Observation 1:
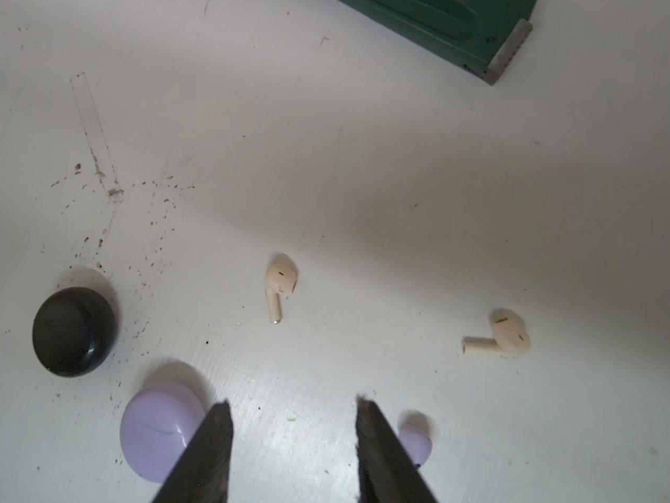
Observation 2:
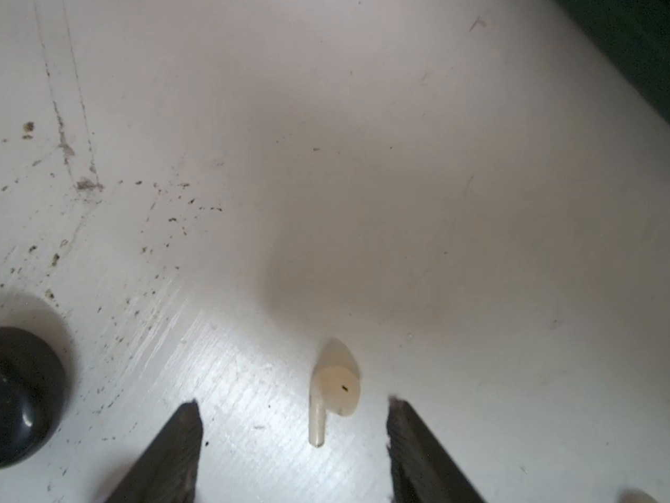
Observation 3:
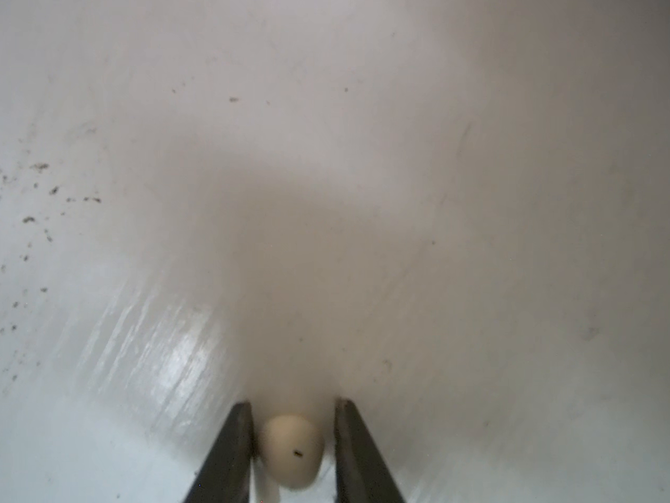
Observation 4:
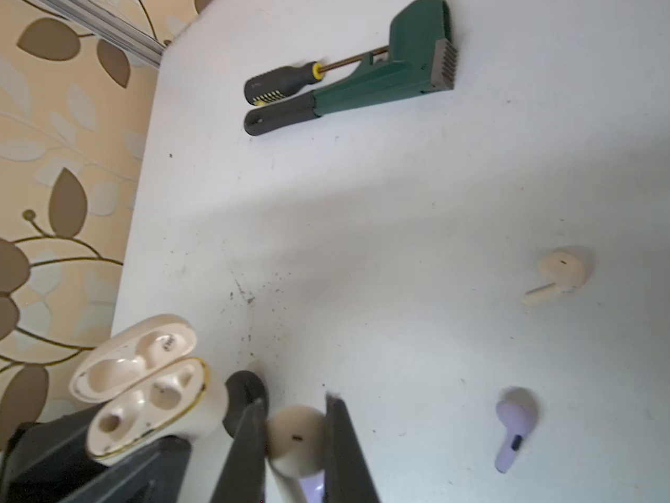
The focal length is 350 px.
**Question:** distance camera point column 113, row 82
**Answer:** Maybe 60.8 cm.

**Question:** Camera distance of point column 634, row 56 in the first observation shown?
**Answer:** The camera is 20.0 cm from point column 634, row 56 in the first observation shown.

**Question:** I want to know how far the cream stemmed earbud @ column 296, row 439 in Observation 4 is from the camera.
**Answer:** Roughly 9.9 cm from the viewpoint.

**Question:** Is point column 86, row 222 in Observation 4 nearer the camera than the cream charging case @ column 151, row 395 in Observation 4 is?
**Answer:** No

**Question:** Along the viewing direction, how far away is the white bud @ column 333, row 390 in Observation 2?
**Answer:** That's 14.3 cm.

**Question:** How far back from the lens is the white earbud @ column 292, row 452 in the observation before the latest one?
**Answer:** Maybe 9.3 cm.

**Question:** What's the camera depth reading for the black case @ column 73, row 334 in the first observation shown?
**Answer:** Maybe 19.1 cm.

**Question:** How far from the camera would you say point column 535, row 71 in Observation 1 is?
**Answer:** Looks like 20.2 cm.

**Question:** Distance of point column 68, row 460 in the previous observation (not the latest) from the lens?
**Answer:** Looks like 9.2 cm.

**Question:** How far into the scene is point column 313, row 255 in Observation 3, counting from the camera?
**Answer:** 9.2 cm.

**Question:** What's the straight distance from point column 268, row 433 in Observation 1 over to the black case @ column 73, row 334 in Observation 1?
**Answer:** They're about 12.5 cm apart.

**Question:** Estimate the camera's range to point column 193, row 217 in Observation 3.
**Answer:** 8.5 cm from the camera.

